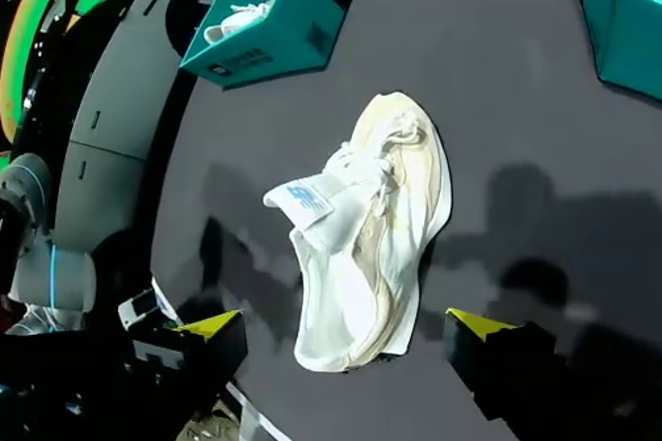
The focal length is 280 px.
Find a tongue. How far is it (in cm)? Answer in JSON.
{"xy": [322, 208], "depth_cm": 18.9}
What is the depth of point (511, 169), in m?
0.242
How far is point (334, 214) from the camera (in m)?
0.192
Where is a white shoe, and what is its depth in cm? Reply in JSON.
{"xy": [367, 215], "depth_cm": 21.4}
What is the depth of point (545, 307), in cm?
20.3
